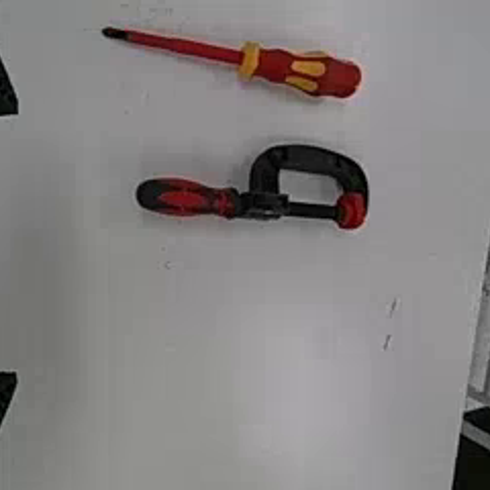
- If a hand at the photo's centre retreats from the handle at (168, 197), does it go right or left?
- right
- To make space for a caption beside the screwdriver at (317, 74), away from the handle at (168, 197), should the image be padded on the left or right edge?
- right
